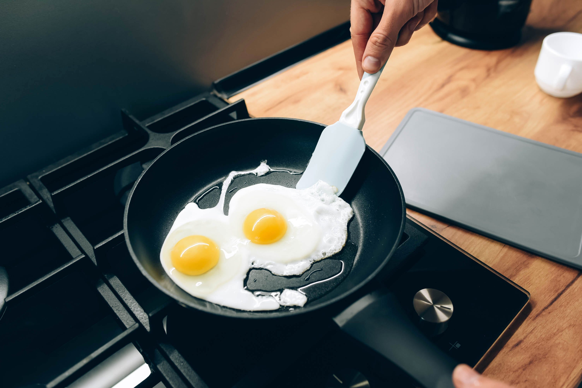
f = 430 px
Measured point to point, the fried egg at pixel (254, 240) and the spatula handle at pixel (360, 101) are 0.165 m apart.
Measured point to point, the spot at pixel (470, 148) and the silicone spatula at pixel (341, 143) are 0.164 m apart.
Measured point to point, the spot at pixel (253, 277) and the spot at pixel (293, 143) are 0.161 m apart.
